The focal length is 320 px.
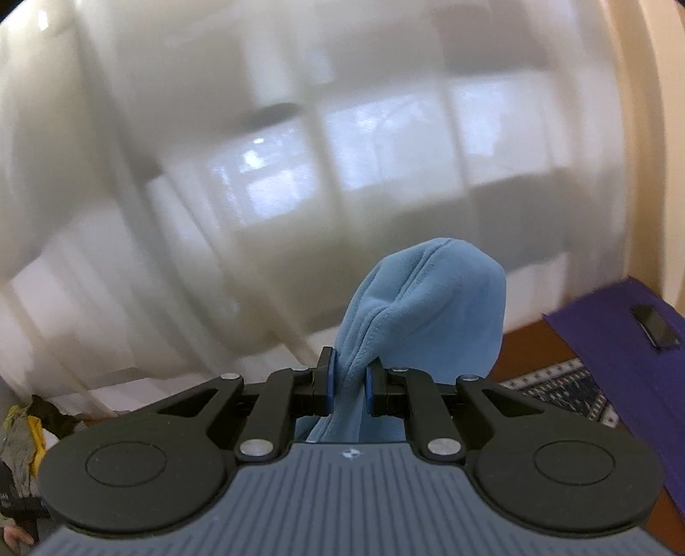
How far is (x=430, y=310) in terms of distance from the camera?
0.12 meters

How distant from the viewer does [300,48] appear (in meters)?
0.34

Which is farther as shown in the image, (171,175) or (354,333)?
(171,175)

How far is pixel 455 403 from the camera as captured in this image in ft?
0.28

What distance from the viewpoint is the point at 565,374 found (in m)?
0.41

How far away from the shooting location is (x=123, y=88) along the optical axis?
1.060ft

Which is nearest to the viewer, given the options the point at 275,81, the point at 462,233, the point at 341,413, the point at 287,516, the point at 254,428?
the point at 287,516

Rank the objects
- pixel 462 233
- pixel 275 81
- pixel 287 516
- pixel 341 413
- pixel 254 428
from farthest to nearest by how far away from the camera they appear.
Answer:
pixel 462 233
pixel 275 81
pixel 341 413
pixel 254 428
pixel 287 516

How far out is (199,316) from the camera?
525 mm

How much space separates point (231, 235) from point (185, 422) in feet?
1.46

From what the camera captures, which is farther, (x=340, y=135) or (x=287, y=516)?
(x=340, y=135)

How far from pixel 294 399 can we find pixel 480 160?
452mm

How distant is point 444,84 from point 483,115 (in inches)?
2.88

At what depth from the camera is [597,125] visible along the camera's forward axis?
37.3 cm

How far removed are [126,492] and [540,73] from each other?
581 mm

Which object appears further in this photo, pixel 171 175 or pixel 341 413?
pixel 171 175

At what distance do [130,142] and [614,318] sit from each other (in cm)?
89.2

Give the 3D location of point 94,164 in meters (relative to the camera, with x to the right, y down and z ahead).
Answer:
(-0.419, -0.205, 0.372)

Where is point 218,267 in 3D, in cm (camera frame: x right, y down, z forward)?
(-21.1, -3.3, 48.9)

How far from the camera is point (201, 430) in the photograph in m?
0.06

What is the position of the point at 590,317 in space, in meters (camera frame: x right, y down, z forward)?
(0.464, 0.056, 0.480)

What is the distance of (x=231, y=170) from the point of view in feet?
1.38

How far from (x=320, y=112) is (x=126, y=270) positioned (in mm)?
424
